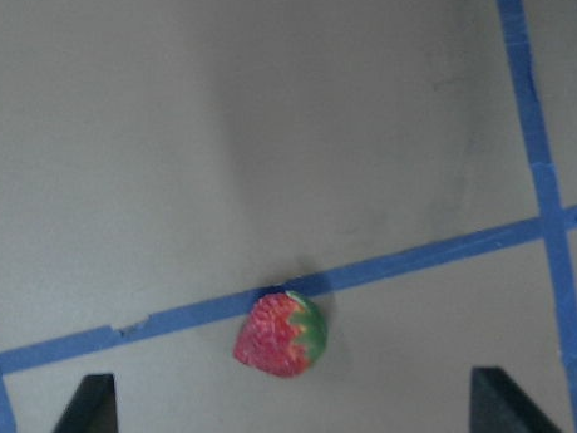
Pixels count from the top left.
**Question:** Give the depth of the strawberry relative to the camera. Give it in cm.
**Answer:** About 21.9 centimetres

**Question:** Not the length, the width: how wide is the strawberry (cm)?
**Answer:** About 3.2 centimetres

